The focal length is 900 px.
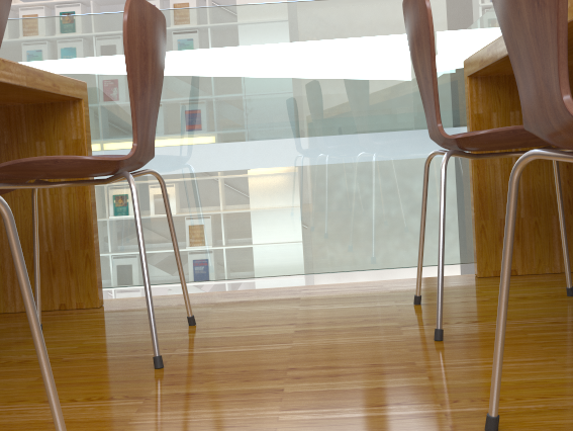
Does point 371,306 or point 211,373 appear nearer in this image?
point 211,373

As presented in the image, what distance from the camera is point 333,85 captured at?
8.23ft

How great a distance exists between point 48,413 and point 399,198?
4.51 ft

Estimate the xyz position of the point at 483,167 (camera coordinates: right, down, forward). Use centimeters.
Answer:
(54, -13, 248)

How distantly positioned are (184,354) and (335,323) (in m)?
0.38

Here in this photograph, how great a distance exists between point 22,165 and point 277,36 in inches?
40.6

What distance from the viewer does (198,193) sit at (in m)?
2.51

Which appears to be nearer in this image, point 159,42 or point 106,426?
point 106,426

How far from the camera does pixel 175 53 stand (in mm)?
2485

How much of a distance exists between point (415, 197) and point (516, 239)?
0.30 meters

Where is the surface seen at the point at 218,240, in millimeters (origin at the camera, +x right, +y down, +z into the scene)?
(-191, 70, 2525)

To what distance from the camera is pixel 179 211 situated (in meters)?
2.52

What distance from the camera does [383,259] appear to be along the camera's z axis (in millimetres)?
2544

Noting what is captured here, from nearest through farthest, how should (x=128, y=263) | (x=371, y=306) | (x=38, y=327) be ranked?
1. (x=38, y=327)
2. (x=371, y=306)
3. (x=128, y=263)

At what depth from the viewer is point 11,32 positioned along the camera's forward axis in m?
2.47

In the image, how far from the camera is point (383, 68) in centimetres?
251

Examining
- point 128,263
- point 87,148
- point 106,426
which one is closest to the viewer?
point 106,426

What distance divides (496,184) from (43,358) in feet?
5.52

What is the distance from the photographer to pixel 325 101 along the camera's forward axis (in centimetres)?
251

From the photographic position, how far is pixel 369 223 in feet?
8.32

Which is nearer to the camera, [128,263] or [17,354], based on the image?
[17,354]

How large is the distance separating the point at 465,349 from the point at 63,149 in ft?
4.06

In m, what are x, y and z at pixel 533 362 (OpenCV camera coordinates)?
(0.42, 0.25, 1.53)
